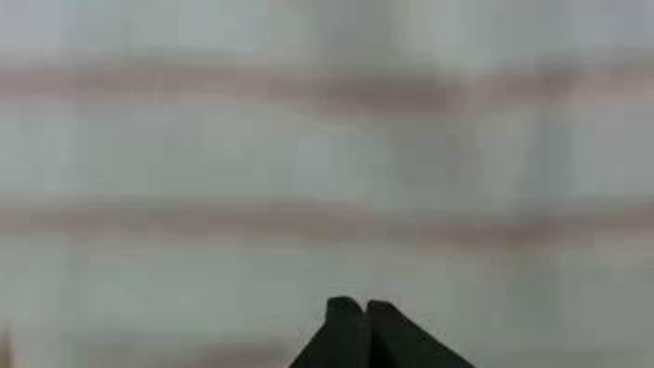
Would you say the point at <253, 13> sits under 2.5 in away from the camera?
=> no
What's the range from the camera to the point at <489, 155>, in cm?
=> 14.1 cm
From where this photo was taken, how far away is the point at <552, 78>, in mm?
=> 142 mm
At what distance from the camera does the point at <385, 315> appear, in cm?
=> 9.9 cm
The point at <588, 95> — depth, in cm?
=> 14.1 cm
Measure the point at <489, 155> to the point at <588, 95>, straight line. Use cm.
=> 2.6 cm
